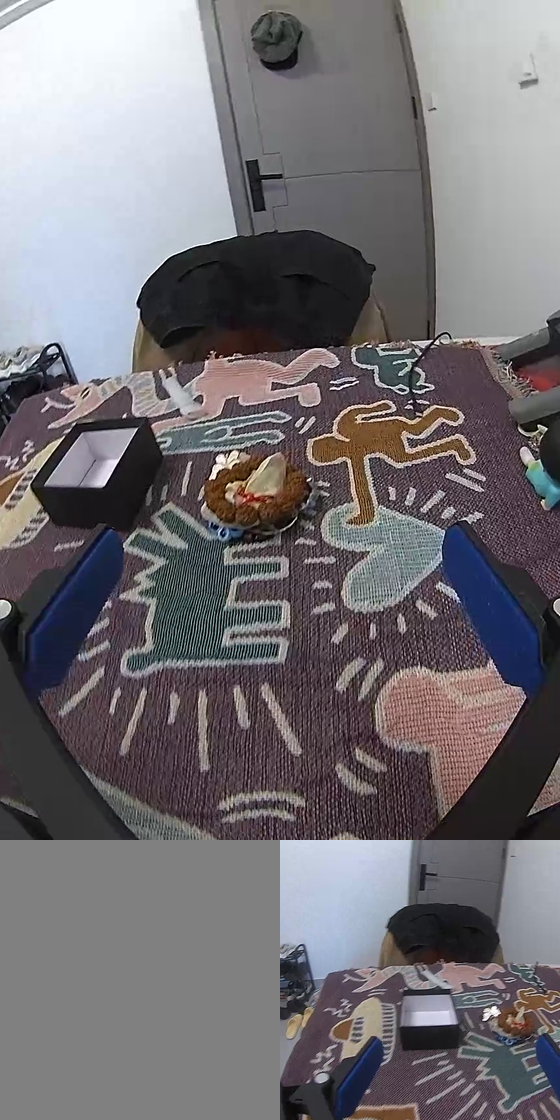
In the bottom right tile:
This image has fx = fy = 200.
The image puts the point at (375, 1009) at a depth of 464 mm.
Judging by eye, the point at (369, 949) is 1857 mm from the camera.
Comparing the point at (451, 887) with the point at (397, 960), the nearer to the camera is the point at (397, 960).
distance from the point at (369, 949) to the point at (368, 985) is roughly 1380 mm
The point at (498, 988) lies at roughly 539 mm from the camera.
